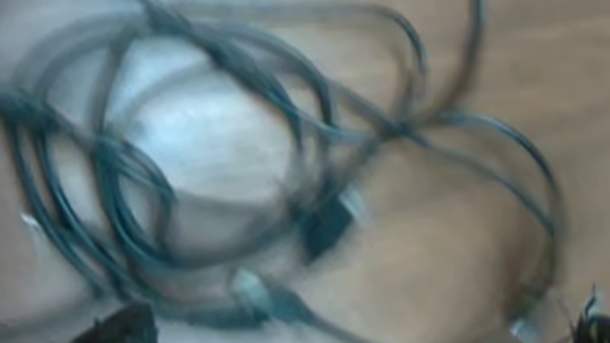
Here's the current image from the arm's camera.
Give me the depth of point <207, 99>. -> 290 millimetres
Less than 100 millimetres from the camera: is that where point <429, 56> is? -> no
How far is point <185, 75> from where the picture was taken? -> 286 millimetres
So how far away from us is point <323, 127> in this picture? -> 311 millimetres
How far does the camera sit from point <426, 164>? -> 333 millimetres
